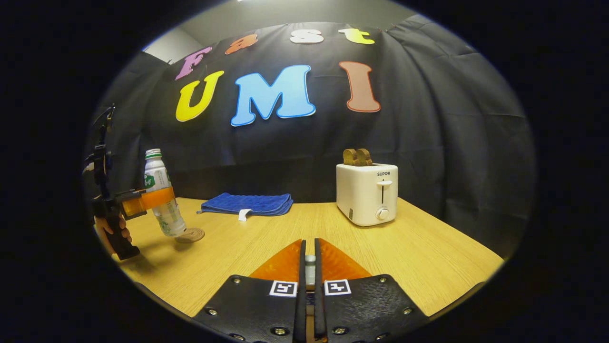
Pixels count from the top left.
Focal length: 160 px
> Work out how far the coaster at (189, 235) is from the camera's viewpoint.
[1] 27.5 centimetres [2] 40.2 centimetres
1
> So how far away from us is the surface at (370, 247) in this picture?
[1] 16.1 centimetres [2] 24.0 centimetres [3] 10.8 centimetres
2
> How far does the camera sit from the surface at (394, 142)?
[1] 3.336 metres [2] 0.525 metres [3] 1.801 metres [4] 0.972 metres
2
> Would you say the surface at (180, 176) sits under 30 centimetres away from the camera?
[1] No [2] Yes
1
